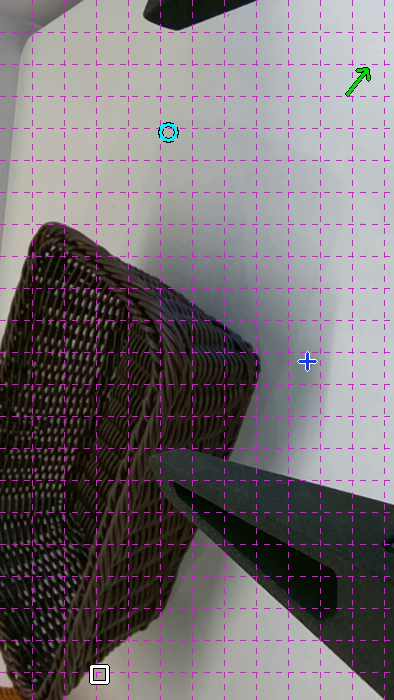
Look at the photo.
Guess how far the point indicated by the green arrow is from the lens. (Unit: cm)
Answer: 28.5
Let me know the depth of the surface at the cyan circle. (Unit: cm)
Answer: 42.5
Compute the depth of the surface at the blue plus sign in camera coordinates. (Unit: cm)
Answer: 32.3
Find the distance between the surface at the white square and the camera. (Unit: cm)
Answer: 50.5
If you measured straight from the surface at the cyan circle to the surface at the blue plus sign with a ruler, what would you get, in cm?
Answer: 22.5
